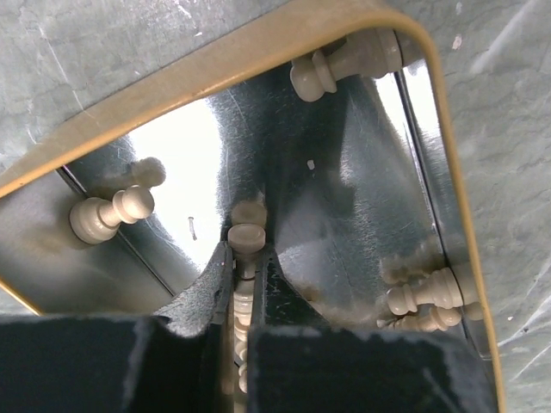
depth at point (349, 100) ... 4.5 inches
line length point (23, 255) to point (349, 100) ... 4.2 inches
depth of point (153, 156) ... 5.0 inches
